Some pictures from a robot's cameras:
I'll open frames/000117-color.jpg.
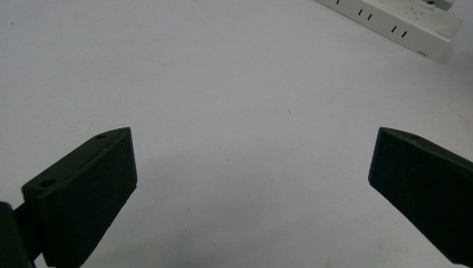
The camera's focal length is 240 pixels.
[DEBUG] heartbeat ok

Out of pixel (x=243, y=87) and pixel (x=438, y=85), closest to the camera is pixel (x=243, y=87).
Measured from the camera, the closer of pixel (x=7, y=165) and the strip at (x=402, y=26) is pixel (x=7, y=165).
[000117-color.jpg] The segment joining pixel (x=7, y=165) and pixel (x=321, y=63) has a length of 9.5in.
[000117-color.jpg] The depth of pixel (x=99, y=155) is 2.7in.
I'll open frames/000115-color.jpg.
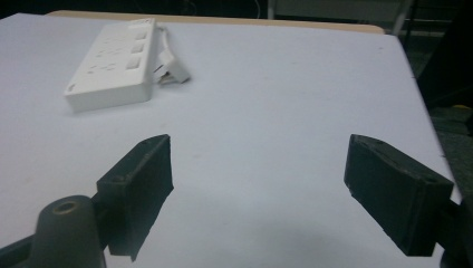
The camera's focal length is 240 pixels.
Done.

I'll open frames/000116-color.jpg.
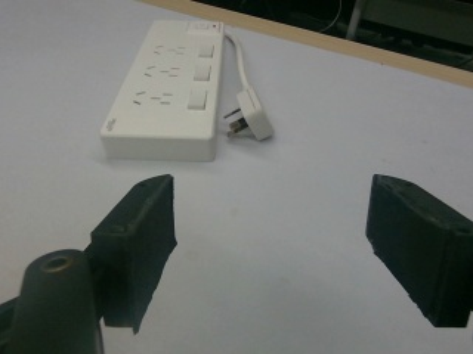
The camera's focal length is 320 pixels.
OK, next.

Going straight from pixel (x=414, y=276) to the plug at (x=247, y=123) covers 7.6in.
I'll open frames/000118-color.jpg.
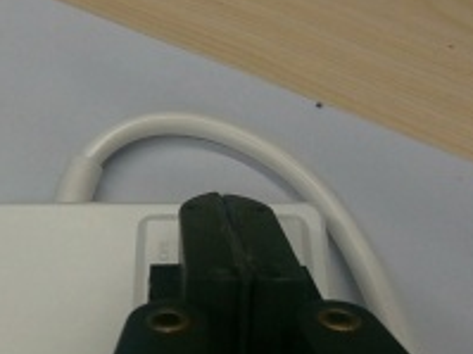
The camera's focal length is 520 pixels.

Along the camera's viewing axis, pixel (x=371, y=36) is 8.5in out.
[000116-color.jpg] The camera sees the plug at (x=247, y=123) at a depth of 10.1in.
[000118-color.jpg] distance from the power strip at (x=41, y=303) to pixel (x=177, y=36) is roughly 5.2in
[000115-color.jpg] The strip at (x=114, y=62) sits 11.9in from the camera.
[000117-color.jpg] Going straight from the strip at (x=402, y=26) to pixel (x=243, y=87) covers 8.5in.
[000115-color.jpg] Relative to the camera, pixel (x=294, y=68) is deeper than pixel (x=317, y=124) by 3.0in.
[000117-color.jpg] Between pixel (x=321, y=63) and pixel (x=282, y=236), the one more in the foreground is pixel (x=282, y=236).
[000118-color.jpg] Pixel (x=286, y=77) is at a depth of 8.0in.
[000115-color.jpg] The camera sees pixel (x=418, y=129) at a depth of 8.7in.
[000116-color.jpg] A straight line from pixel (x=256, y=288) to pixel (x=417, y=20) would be 67.5in long.
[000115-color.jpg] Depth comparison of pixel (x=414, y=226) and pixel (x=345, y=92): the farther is pixel (x=345, y=92).
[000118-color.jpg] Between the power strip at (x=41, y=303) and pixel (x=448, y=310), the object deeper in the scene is pixel (x=448, y=310).
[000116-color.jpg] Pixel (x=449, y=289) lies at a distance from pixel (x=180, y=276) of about 5.9in.
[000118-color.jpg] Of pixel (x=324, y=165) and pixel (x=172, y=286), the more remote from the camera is pixel (x=324, y=165).
